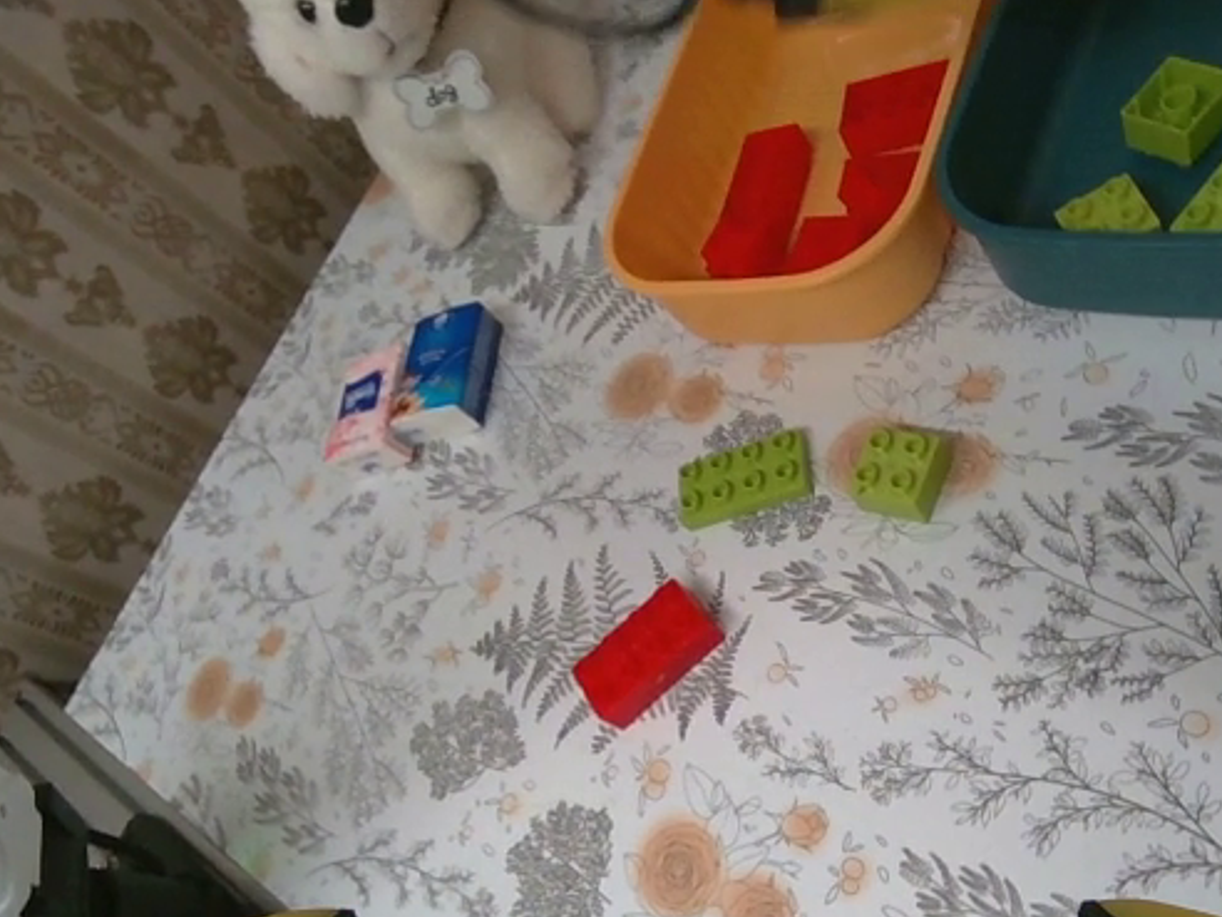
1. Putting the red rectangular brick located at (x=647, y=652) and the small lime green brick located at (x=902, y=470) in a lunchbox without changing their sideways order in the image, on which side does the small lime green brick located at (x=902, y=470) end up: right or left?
Right
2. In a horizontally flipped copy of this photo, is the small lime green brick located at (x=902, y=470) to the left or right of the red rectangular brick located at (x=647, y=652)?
Left
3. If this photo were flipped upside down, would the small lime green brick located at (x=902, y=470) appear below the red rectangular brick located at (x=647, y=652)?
Yes
